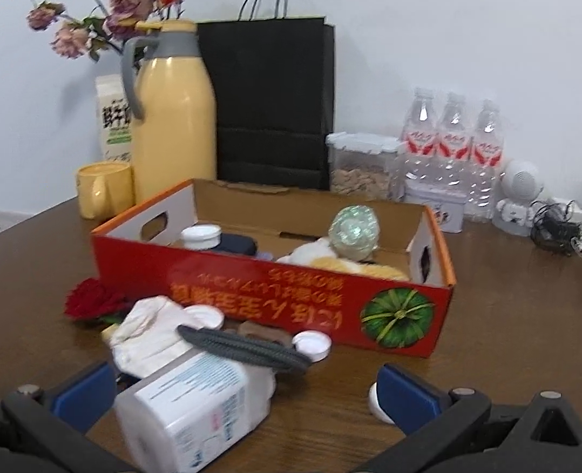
Looking through the camera, the spot at [67, 353] is about 29.2 cm away.
Measured in 3D, the distance from the spot at [128, 309] to the spot at [24, 195] is 98.9 cm.
In this image, the depth of the spot at [128, 309] is roughly 34.6 cm.
